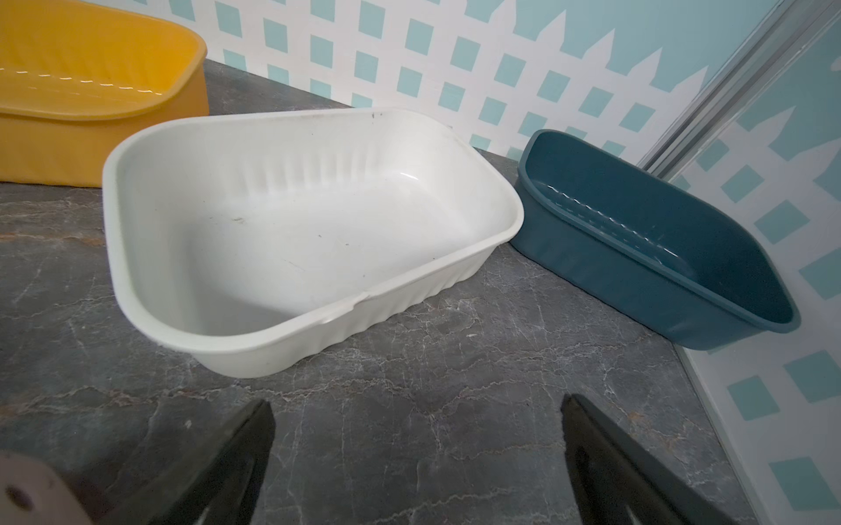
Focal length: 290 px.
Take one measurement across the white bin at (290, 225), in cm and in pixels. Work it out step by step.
Actual size ≈ 22.2 cm
Edges: (108, 256), (520, 225)
Size in pixels = √((520 - 108)² + (256 - 225)²) = 413 px
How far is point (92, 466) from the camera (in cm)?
13.1
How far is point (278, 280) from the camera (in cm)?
20.7
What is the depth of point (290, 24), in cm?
37.4
